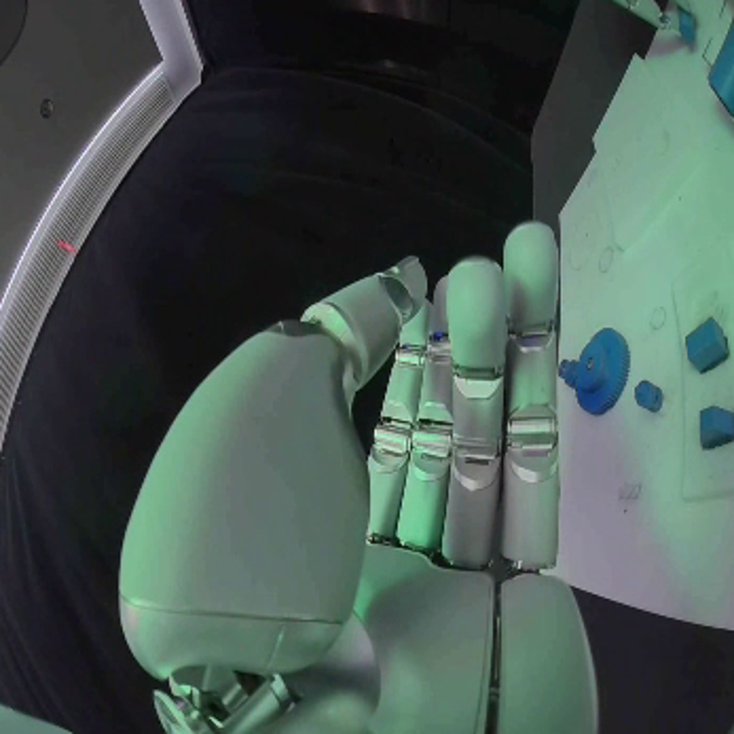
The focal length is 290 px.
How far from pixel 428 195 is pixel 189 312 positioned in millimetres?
733

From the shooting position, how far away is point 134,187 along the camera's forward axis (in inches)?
32.84

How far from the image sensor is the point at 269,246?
745 millimetres

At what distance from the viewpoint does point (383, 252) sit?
29.14 inches

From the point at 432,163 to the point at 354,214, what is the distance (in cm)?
29.9

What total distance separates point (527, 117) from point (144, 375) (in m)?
1.46

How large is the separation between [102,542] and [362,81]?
5.034ft

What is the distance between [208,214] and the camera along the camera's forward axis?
77.8 centimetres

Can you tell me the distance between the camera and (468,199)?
0.78 m

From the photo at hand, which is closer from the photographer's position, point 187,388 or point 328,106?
point 187,388

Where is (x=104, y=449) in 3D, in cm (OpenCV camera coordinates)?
(-74.4, 18.7, 59.2)

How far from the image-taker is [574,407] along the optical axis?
0.822 feet

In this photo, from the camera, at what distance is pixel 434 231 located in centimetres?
75.6

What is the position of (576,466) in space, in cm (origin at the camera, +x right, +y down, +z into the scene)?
(19.8, 7.2, 22.5)

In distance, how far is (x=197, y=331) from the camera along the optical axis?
2.246 feet

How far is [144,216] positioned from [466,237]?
3.537 feet

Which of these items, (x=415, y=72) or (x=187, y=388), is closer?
(x=187, y=388)

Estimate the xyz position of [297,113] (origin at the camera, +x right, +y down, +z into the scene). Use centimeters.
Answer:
(-23.9, -74.8, 88.1)

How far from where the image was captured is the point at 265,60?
99.0 centimetres

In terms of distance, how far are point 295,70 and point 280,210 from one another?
0.67 metres
